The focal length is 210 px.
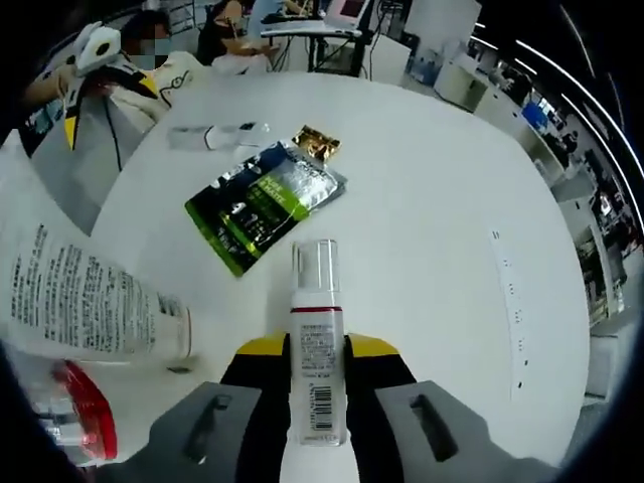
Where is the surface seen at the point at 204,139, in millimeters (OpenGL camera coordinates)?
(-154, 139, -234)

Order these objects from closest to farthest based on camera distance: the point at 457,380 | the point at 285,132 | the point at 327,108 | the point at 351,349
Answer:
1. the point at 351,349
2. the point at 457,380
3. the point at 285,132
4. the point at 327,108

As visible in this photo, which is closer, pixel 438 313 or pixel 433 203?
pixel 438 313

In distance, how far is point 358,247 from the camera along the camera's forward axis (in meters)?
0.206

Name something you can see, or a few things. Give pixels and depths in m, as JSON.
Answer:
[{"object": "small white bottle", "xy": [318, 277], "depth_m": 0.114}]

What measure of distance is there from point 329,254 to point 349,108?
345 millimetres

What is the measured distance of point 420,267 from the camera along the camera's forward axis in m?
0.203

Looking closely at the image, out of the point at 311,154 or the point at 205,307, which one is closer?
the point at 205,307

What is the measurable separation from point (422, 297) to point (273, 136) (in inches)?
11.05

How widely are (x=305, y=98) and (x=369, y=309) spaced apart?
38.7cm

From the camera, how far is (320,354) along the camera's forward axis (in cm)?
9.5

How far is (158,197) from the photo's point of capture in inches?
8.29

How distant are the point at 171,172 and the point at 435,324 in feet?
1.203

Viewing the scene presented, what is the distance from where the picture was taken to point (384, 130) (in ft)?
1.038

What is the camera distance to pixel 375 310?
0.179 metres

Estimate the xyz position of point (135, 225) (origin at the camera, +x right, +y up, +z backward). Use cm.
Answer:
(-22.5, 2.0, -18.9)

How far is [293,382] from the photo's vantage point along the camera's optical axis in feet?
0.295

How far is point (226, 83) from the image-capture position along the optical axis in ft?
1.262
